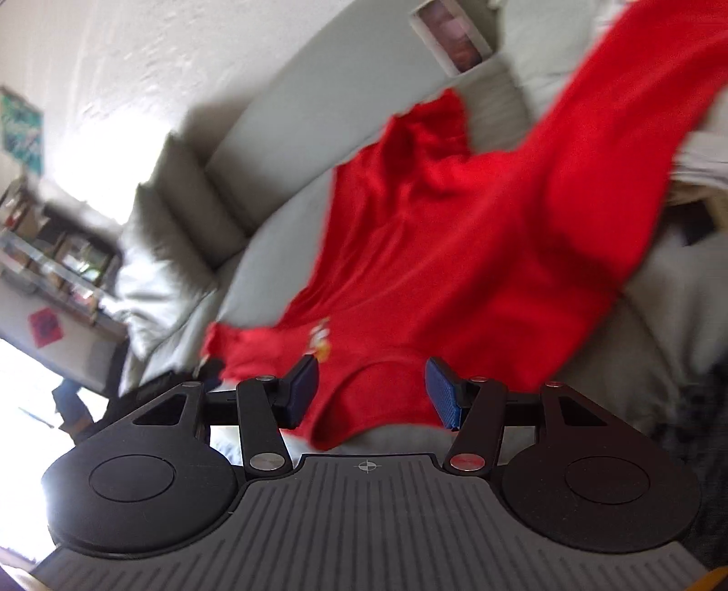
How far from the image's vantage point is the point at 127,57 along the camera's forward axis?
0.64m

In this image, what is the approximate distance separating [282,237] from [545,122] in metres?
0.60

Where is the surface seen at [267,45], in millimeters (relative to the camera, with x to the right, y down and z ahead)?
(-269, -624, 665)

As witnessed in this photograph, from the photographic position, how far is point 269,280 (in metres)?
0.65

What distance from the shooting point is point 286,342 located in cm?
43.1

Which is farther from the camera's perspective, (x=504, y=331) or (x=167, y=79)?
(x=167, y=79)

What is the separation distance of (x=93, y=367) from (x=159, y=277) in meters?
2.37

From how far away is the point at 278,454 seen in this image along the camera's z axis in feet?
0.20

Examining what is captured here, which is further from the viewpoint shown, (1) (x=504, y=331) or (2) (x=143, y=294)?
(2) (x=143, y=294)

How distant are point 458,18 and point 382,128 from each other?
0.952ft

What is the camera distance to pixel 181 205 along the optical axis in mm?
923

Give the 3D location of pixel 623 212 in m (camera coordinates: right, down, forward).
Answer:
(0.153, -0.049, 0.163)

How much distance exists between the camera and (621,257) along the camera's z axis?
17.5cm

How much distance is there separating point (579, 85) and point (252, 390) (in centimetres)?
25.5

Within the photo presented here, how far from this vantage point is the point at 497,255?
24.2 cm

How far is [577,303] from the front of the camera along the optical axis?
187 millimetres

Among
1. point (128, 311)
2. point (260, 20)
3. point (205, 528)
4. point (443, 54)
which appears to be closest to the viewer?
point (205, 528)

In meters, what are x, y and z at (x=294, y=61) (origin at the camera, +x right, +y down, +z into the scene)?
(-0.182, -0.527, 0.633)

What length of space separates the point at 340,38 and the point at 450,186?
486 millimetres

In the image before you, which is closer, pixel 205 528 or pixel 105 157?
pixel 205 528

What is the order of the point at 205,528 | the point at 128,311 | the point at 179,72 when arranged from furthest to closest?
the point at 128,311 → the point at 179,72 → the point at 205,528

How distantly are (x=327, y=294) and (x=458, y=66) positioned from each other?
0.47 meters

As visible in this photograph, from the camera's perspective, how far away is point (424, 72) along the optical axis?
547 millimetres
